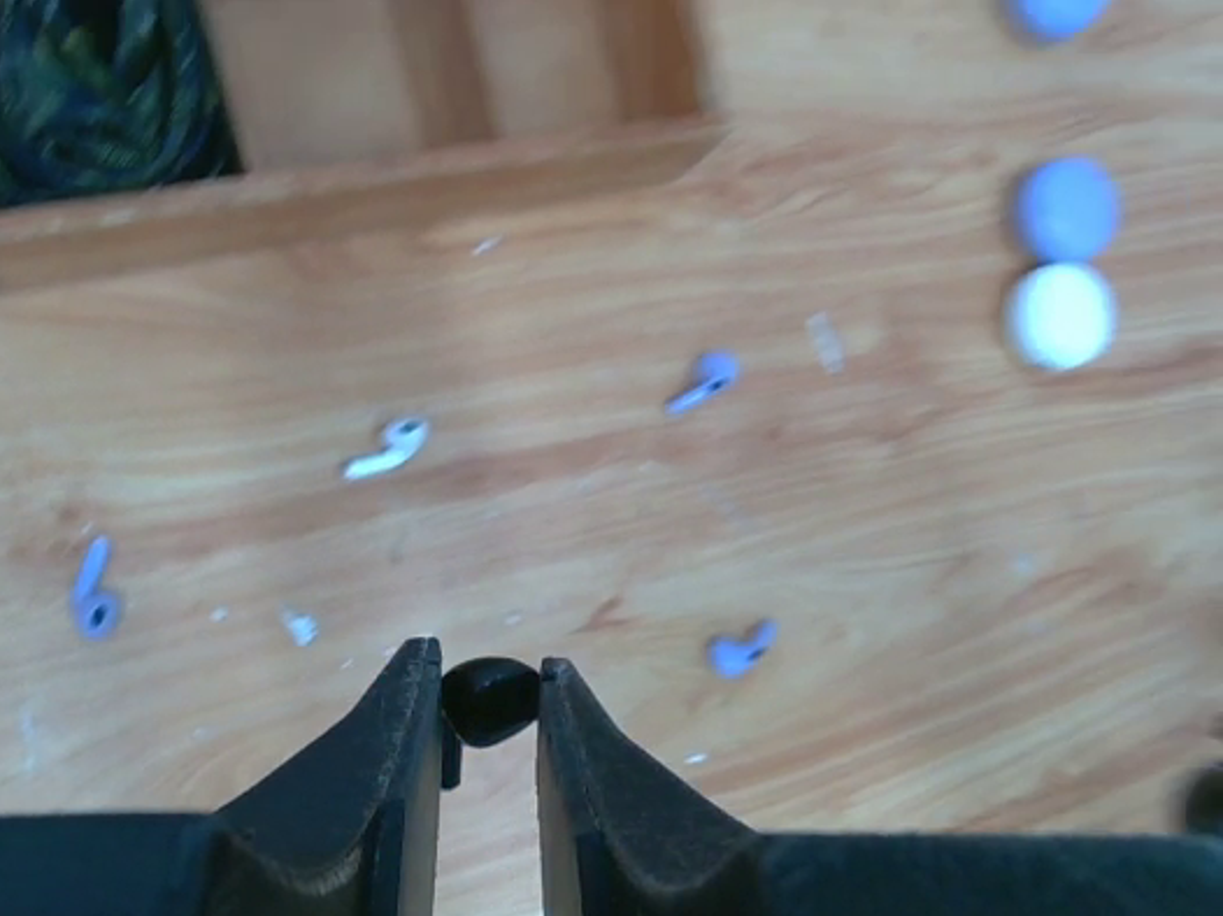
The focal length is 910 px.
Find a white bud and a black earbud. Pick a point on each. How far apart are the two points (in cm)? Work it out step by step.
White bud: at (389, 449), depth: about 32.7 cm
Black earbud: at (484, 705), depth: about 14.3 cm
Offset in the image plane: about 7.2 cm
Depth offset = 32.7 - 14.3 = 18.4 cm
Straight-line distance = sqrt(offset in the image plane^2 + depth offset^2) = sqrt(7.2^2 + 18.4^2) = 19.8 cm
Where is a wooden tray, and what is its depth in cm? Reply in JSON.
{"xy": [319, 205], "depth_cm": 29.3}
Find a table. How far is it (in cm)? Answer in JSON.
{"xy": [945, 789], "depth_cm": 40.4}
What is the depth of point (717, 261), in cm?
37.7
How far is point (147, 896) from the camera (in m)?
0.033
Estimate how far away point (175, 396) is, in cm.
31.0
